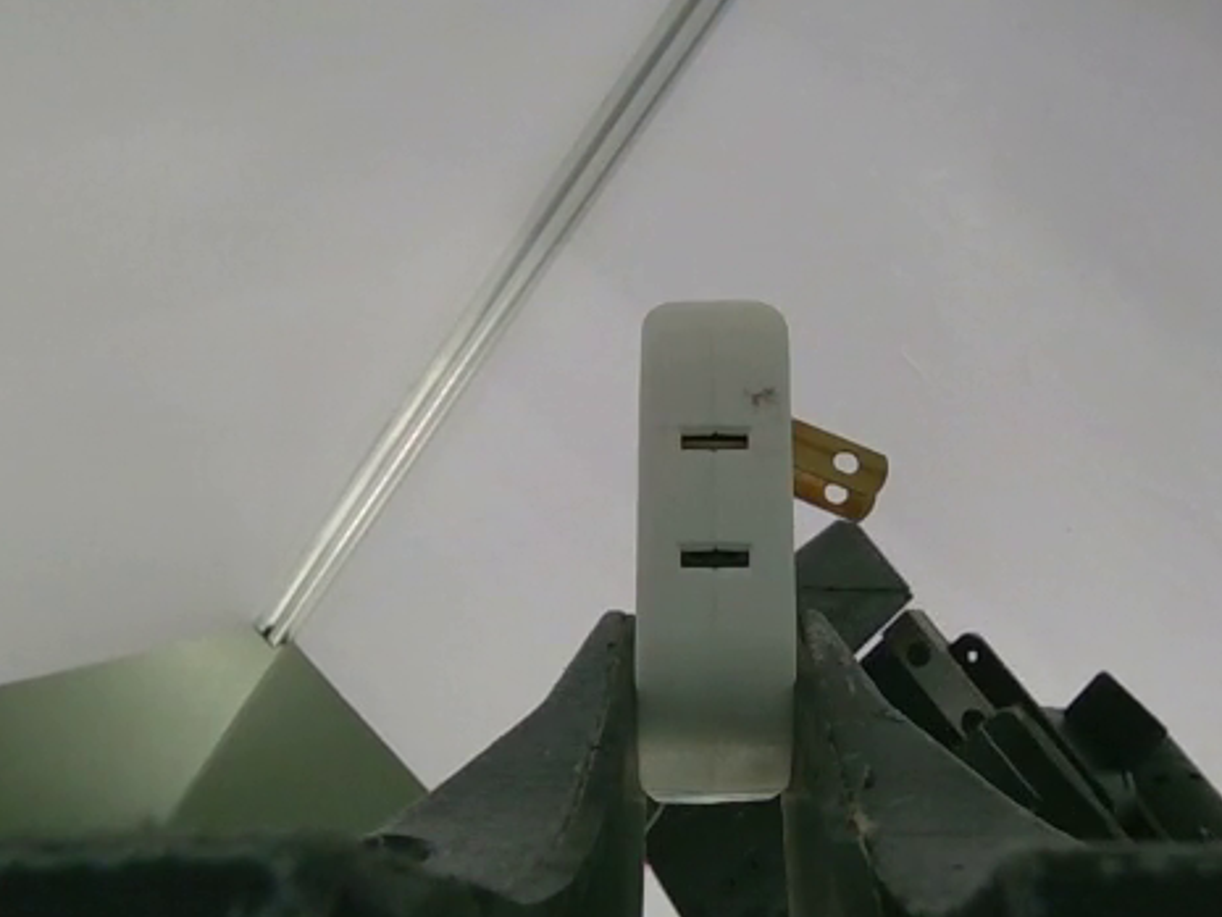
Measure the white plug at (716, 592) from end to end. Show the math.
Real size ≈ 5.6 cm
Edges: (716, 303), (716, 800)
Apparent size = 800 − 303 = 497 px
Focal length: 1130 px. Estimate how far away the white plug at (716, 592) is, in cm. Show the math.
Depth = focal length × real size ÷ apparent size = 1130 × 5.6 ÷ 497 = 12.7 cm
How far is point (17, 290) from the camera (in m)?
0.656
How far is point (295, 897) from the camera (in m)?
0.033
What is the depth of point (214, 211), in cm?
72.2
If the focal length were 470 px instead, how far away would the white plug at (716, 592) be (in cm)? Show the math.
Depth = focal length × real size ÷ apparent size = 470 × 5.6 ÷ 497 = 5.3 cm
